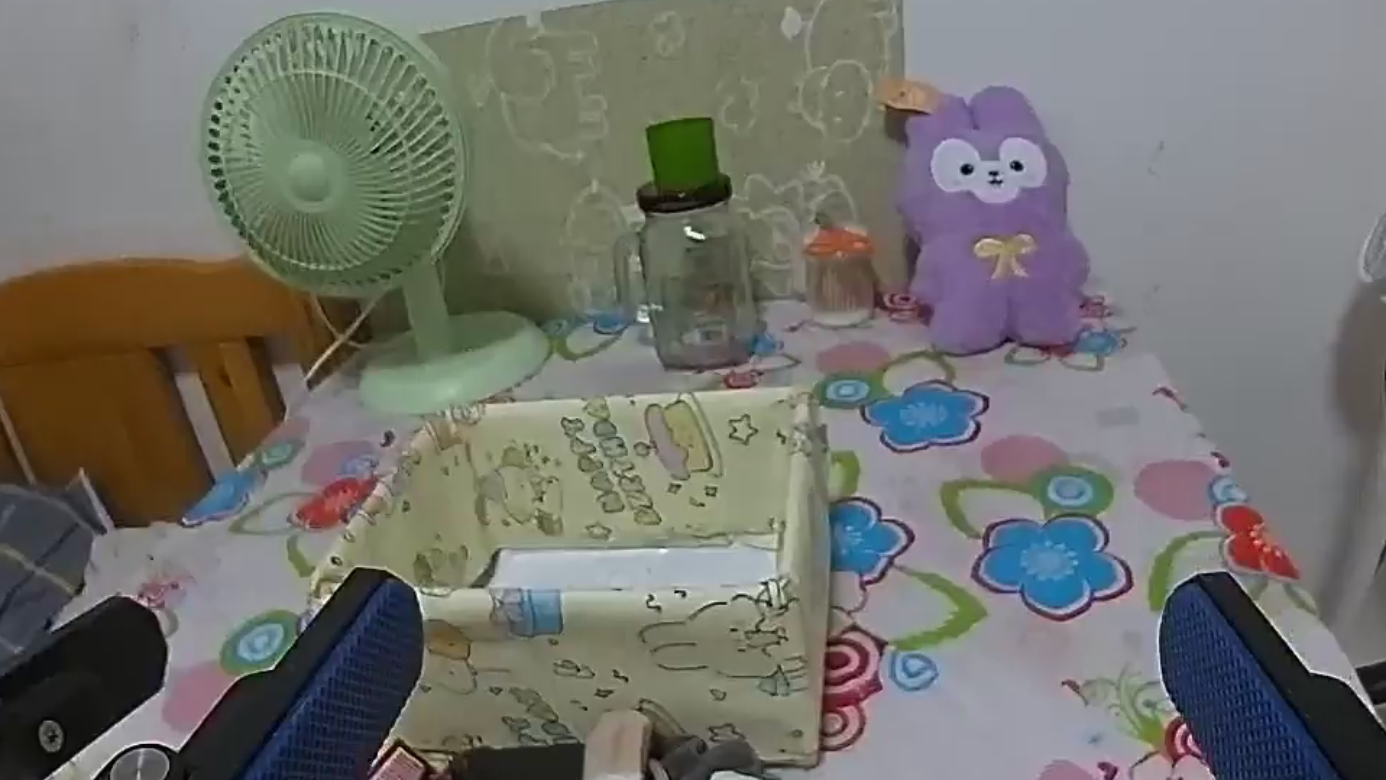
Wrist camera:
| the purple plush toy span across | 122 mm |
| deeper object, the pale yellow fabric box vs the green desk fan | the green desk fan |
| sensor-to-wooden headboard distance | 852 mm |
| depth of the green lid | 637 mm |
